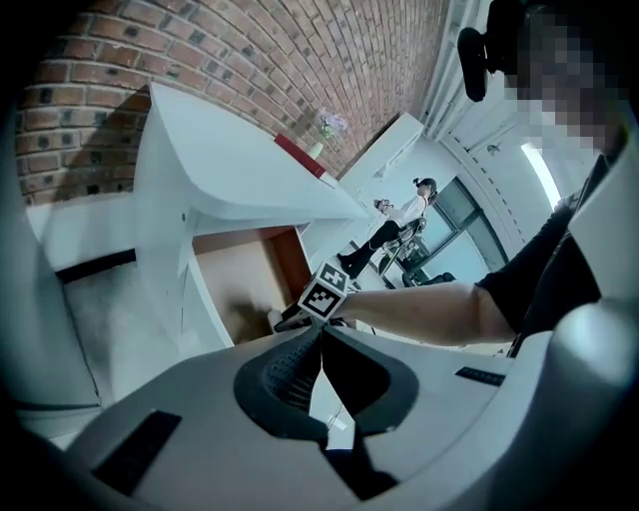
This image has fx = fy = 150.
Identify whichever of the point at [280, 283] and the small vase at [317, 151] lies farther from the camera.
The small vase at [317, 151]
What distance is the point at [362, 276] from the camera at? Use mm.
2505 mm
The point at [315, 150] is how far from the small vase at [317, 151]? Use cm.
1.5 cm
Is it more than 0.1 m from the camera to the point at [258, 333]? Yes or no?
Yes
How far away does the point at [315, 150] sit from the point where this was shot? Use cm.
79.4 cm
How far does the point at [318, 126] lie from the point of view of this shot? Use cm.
85.2 cm
